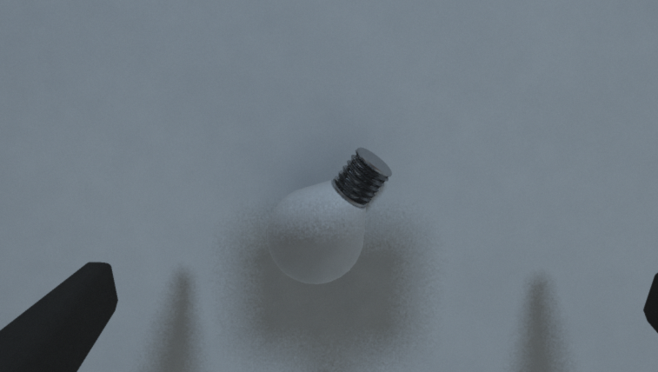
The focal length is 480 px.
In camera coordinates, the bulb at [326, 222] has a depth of 12.5 centimetres.
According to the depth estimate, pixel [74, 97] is 13.6 centimetres from the camera.
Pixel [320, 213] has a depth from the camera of 12.5 centimetres.
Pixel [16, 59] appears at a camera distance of 13.2 centimetres.
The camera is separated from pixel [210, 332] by 17.0 centimetres.
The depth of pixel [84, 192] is 14.8 centimetres.
